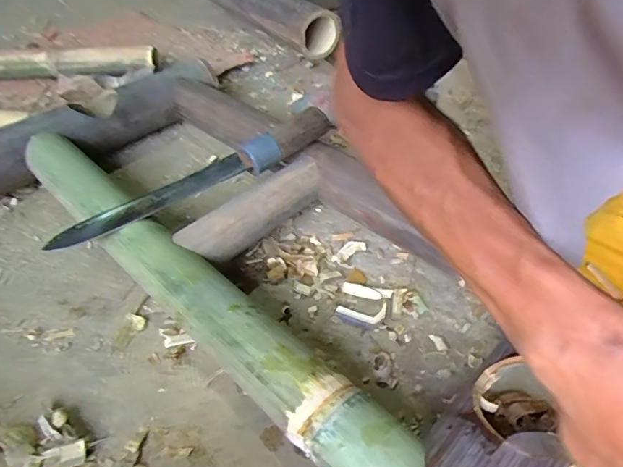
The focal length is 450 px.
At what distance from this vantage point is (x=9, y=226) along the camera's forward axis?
564 millimetres

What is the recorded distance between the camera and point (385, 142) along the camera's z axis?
0.29 m

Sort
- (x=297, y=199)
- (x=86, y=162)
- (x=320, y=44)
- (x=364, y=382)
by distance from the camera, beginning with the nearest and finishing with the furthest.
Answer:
(x=364, y=382)
(x=297, y=199)
(x=86, y=162)
(x=320, y=44)

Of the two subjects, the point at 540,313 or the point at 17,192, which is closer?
the point at 540,313

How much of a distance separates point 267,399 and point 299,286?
15.7cm

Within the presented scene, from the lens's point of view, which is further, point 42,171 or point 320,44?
point 320,44

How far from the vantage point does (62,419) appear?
371 millimetres

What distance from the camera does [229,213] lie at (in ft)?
1.53

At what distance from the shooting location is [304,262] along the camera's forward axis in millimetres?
497

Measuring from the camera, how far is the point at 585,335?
205 mm

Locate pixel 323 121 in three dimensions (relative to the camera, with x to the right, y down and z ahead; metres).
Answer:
(0.013, -0.129, 0.517)

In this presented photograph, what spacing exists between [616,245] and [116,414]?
428mm

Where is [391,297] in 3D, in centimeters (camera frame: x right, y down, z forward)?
(8.2, 6.5, 45.8)

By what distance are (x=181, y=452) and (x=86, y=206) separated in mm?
278

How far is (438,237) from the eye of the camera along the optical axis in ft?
0.88

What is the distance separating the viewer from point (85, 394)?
399 millimetres

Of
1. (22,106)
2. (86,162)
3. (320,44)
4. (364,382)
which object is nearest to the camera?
(364,382)

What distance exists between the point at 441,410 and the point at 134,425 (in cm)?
25.9

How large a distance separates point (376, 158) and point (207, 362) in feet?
0.82

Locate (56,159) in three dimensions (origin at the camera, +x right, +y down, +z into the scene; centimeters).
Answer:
(-31.2, -9.0, 54.9)

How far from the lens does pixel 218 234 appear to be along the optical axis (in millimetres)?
451

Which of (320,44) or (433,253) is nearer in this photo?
(433,253)

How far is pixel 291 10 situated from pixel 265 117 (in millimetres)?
233
